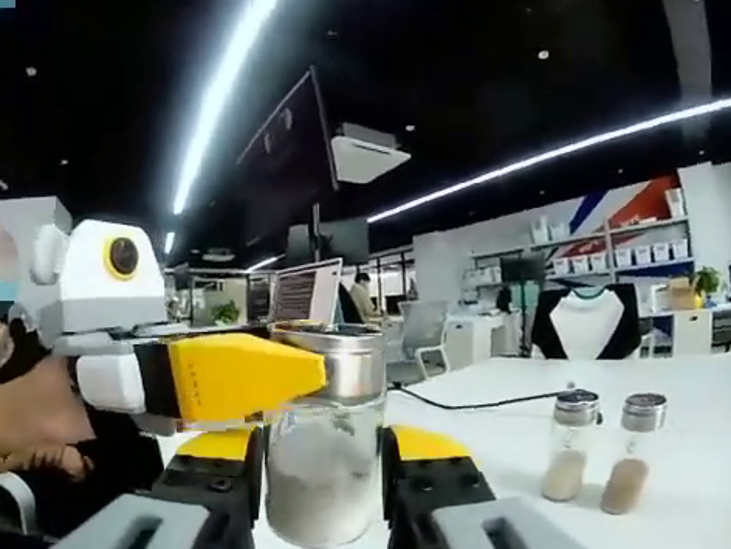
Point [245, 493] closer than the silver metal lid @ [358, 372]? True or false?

true

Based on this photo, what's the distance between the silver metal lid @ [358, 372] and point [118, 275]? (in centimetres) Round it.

Roughly 14 centimetres.

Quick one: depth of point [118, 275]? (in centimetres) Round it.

14 centimetres or so.

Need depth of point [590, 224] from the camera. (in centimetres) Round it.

Its depth is about 424 centimetres.

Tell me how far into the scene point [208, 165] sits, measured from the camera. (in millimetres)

Roughly 3481 millimetres.

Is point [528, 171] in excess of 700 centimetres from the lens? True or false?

false

